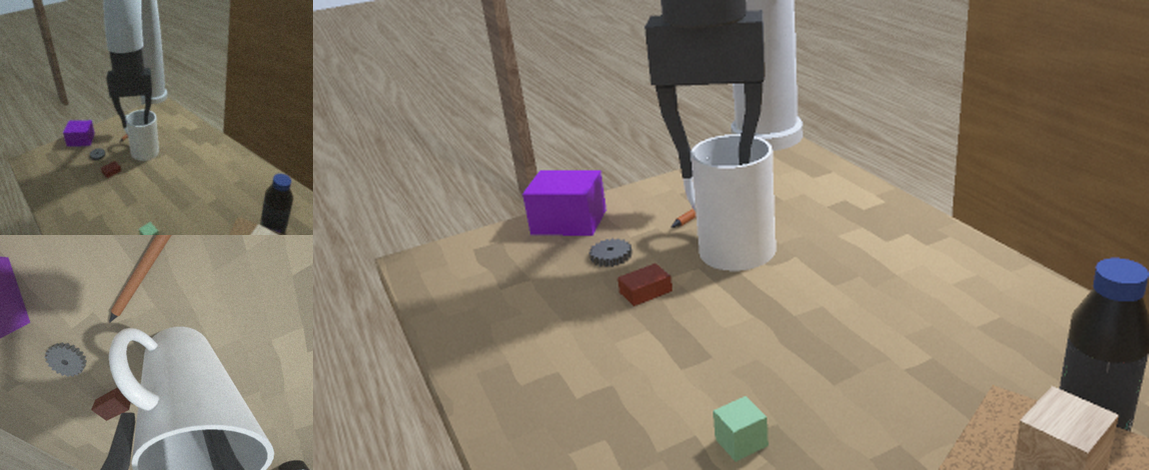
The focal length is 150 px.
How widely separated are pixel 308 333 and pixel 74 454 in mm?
400

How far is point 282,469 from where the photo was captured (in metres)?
0.314

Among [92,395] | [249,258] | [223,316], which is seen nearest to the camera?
[249,258]

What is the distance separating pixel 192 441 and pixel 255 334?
0.123 m

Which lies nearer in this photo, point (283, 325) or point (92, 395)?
point (283, 325)

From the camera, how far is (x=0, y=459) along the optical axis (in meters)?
1.617

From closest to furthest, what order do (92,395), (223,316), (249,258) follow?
(249,258) → (223,316) → (92,395)

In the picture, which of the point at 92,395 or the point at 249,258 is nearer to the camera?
the point at 249,258

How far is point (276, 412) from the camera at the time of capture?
230 millimetres

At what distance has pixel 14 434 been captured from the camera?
0.258 m

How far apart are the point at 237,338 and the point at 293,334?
0.058m

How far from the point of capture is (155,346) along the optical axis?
0.443 ft

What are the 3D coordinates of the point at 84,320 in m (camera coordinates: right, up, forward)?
(-0.072, 0.032, 0.152)

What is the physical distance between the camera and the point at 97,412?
20.0cm

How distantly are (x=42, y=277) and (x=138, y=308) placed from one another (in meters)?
0.086

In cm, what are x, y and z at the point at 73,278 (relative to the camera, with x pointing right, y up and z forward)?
(-7.3, 6.4, 13.1)

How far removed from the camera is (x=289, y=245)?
120 millimetres

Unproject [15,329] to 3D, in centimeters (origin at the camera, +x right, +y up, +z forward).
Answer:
(-12.7, 2.1, 13.7)

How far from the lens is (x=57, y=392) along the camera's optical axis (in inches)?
8.12

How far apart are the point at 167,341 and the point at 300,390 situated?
0.202 metres

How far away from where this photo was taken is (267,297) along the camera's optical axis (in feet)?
0.463

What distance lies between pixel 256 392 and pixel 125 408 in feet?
0.571
